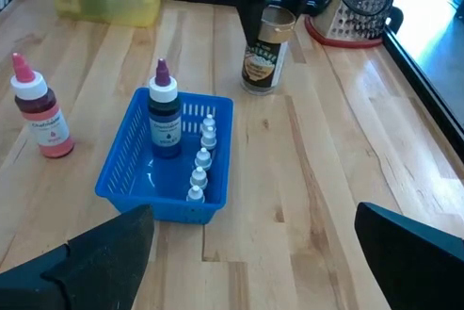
Would a gripper entering from the left border of the photo reach the blue basket at (142, 179) sooner than one entering from the right border?
1) yes
2) no
1)

If this photo were mirrored horizontally, on which side of the gripper would the white cap at (199, 180) appear, right or left?
1) left
2) right
2)

